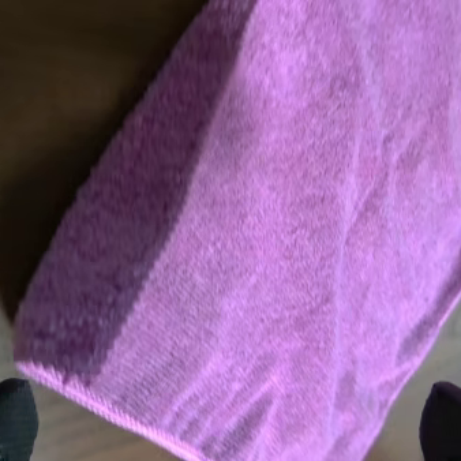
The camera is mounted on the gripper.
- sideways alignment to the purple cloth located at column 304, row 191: Right by 37mm.
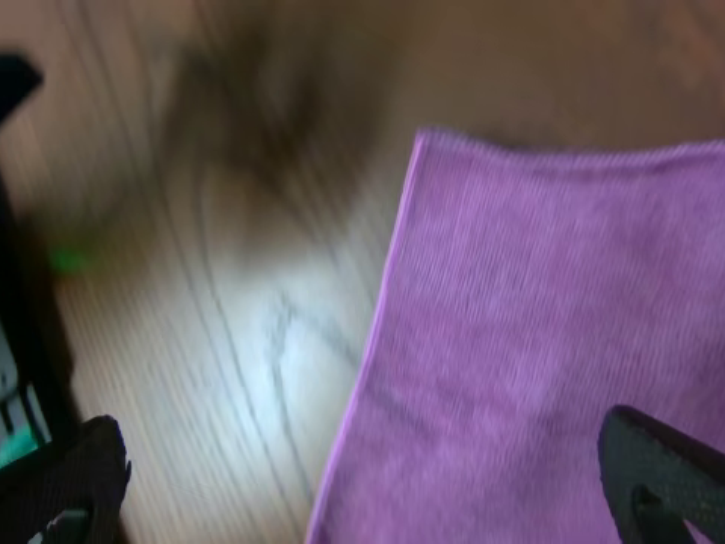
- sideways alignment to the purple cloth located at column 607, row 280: Right by 114mm.
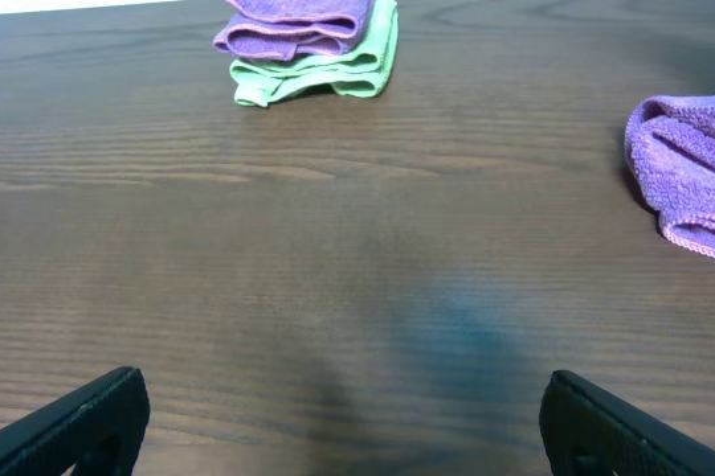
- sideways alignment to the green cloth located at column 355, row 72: Right by 14mm.
